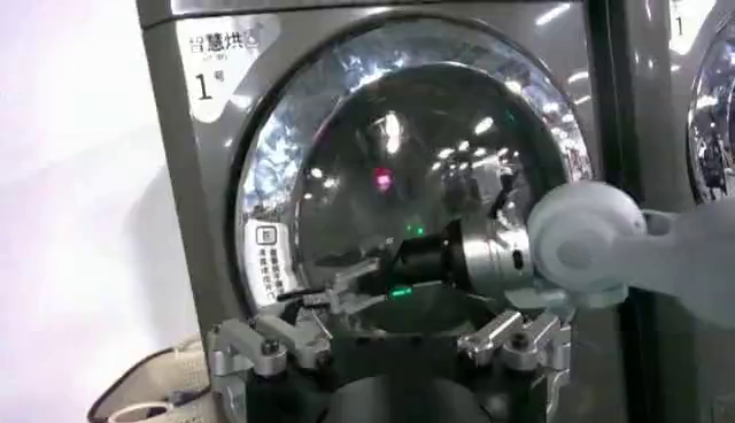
Relative to the camera, the door at (414, 174) sits at a depth of 555 mm.
Pixel (526, 85) has a depth from the camera of 557 mm.
The scene depth at pixel (162, 48) is 472 mm.
The nearer to the camera, of pixel (167, 130) and pixel (578, 83), is pixel (167, 130).
Looking through the camera, pixel (395, 71) is about 508 mm away.
In this image, the depth of pixel (698, 147) is roughly 669 mm.
Measured from the camera, pixel (555, 154) is 574 mm away.
